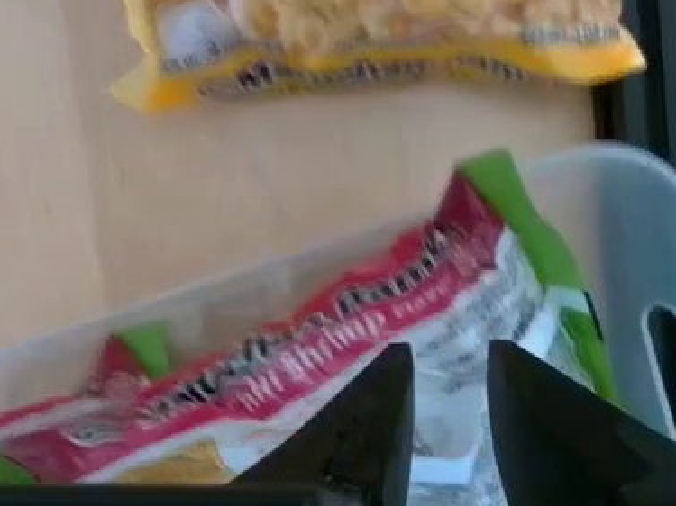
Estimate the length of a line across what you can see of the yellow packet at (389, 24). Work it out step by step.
True size ~ 12.7 cm
Edges: (130, 24), (619, 24)
Size in pixels = 619 - 130 = 489 px
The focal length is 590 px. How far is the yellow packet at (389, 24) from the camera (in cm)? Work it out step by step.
Distance from the camera = focal length * true size / size in pixels = 590 * 12.7 / 489 = 15.3 cm
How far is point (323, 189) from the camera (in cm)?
18.1
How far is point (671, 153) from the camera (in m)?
0.173
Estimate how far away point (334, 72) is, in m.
0.160
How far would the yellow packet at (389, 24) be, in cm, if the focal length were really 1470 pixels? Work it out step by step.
Distance from the camera = focal length * true size / size in pixels = 1470 * 12.7 / 489 = 38.2 cm
